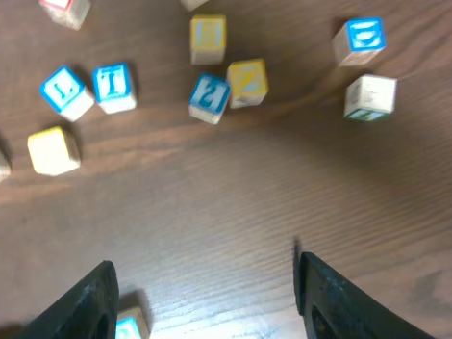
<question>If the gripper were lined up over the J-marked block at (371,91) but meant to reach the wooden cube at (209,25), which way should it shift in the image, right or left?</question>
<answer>left</answer>
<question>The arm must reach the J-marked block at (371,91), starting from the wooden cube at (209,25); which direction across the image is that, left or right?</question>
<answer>right</answer>
